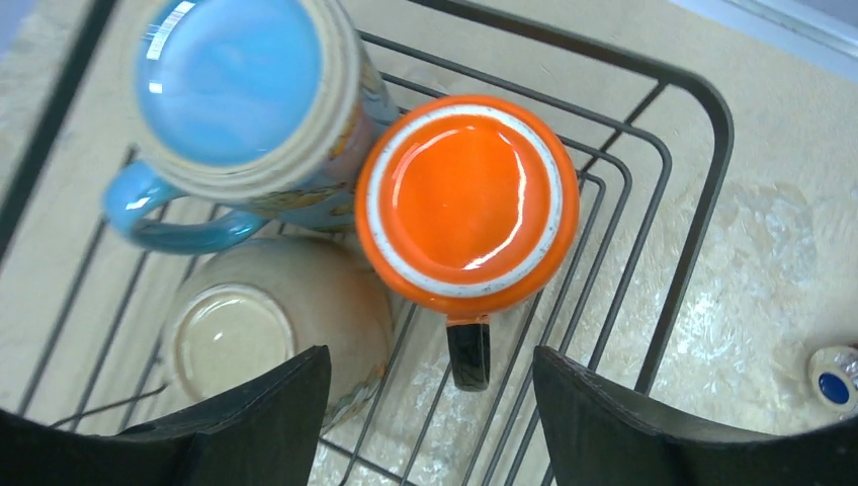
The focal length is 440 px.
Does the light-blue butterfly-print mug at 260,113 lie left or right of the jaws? left
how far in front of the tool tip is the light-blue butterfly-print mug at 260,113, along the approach 5.0 centimetres
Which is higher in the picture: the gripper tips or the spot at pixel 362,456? the gripper tips
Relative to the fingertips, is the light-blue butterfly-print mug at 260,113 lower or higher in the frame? higher
